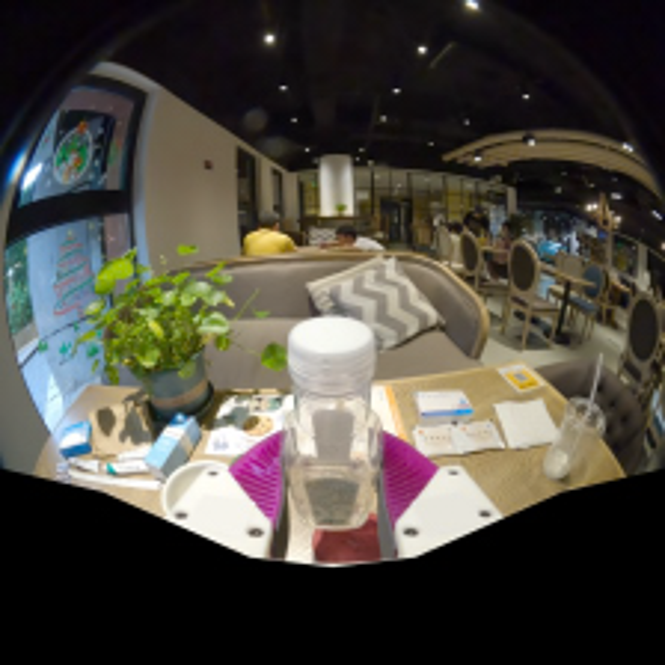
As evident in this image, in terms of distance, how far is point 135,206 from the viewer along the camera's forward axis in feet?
3.894

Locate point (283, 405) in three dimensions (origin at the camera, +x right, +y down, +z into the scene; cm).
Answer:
(-8.6, 12.9, 43.7)

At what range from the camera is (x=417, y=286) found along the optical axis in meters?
1.254

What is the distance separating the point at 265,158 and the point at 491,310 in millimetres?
4631

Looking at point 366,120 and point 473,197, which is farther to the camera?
point 473,197

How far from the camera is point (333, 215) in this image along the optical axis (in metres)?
4.761

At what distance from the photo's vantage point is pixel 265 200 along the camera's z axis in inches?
166.95

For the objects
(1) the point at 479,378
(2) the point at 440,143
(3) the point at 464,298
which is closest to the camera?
(1) the point at 479,378

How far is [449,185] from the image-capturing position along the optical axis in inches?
206.11

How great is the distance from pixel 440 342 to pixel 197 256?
2139 millimetres

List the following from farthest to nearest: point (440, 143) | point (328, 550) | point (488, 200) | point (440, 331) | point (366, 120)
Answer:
point (488, 200)
point (440, 143)
point (366, 120)
point (440, 331)
point (328, 550)

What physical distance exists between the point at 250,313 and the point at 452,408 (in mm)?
1150

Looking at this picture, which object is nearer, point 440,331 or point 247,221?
point 440,331

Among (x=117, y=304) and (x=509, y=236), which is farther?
(x=509, y=236)

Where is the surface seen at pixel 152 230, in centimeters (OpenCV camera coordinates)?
(-124.6, -70.3, 136.5)

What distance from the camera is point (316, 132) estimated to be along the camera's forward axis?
11.909 ft

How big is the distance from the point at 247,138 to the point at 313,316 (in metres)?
3.470

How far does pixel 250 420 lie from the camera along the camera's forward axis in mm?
400

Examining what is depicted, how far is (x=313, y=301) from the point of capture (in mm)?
1271

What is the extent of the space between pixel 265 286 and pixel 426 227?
5.549 m

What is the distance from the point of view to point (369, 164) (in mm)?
5136

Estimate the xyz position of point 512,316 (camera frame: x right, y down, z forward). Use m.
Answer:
(2.289, -0.198, 2.736)

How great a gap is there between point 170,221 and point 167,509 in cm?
208.1
